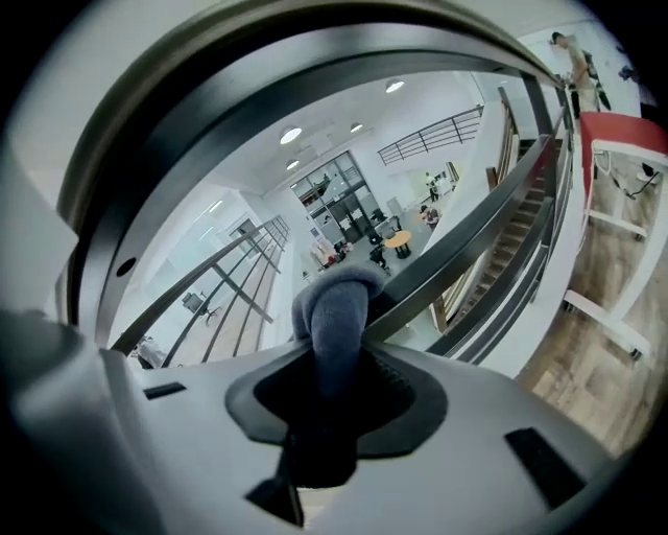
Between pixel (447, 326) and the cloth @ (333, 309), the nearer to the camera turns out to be the cloth @ (333, 309).
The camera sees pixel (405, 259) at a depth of five hundred fifty centimetres.
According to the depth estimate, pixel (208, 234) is four hundred seventeen centimetres from the camera.
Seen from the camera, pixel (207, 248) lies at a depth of four hundred twenty-one centimetres.
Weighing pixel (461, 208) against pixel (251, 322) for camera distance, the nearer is pixel (251, 322).
